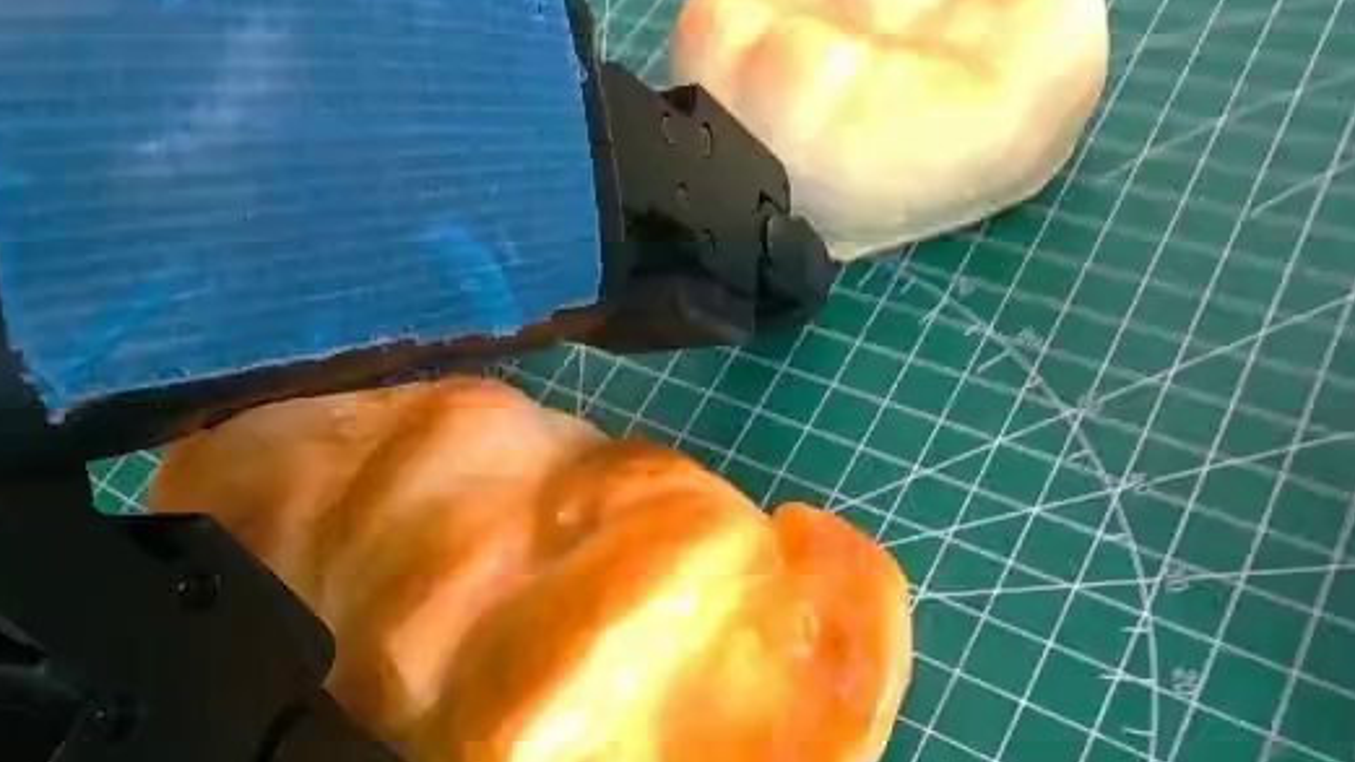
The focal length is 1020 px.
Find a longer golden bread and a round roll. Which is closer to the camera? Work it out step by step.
Longer golden bread: pixel (557, 700), depth ≈ 11.9 cm
Round roll: pixel (893, 50), depth ≈ 15.8 cm
Comparison: 11.9 < 15.8
Answer: longer golden bread
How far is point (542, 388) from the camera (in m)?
0.192
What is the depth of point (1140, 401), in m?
0.160
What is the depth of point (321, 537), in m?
0.135
